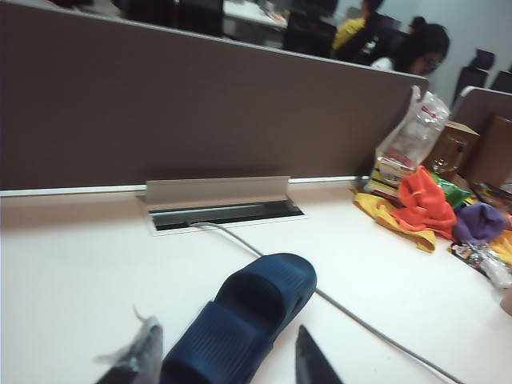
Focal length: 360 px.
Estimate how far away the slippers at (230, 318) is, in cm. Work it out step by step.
Actual size ≈ 10.6 cm
Endpoints: (209, 302), (270, 350)
Apparent size = √((270 - 209)² + (350 - 302)²) = 78 px
Distance from the camera = focal length · actual size / apparent size = 360 · 10.6 / 78 = 48.9 cm
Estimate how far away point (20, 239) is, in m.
0.607
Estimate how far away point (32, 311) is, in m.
0.508
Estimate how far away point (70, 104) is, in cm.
61.5
